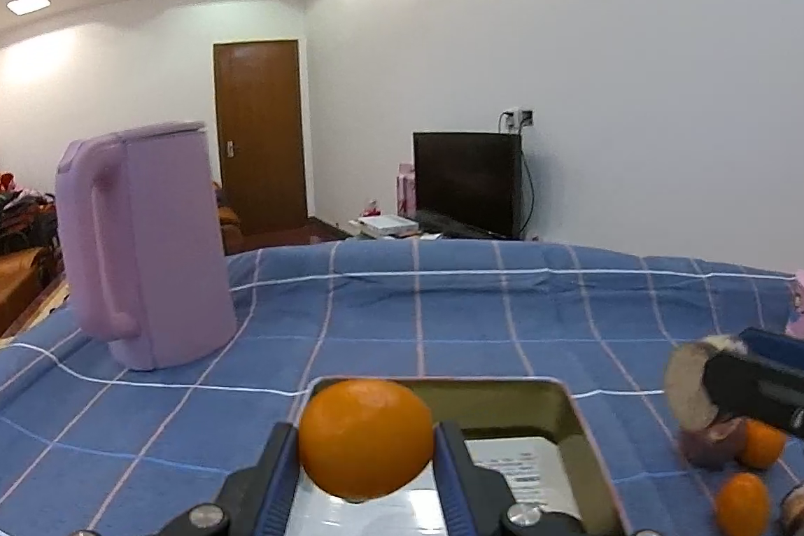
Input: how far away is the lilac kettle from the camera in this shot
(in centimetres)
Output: 30.2 centimetres.
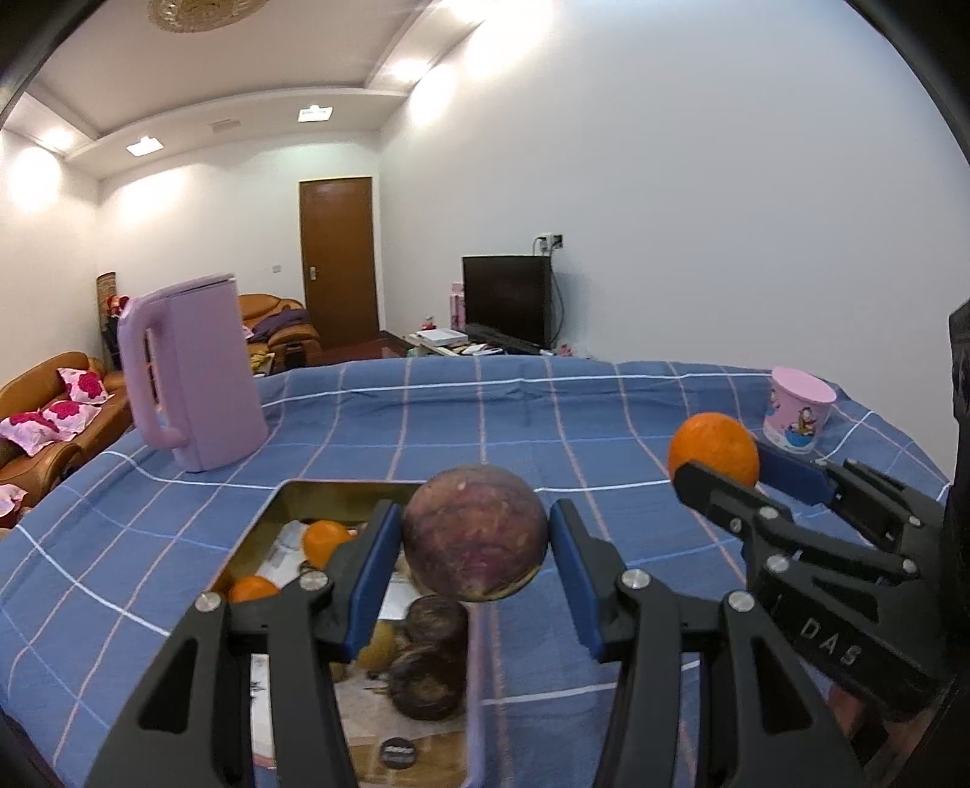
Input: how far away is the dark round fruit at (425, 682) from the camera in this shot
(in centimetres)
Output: 13.4 centimetres.
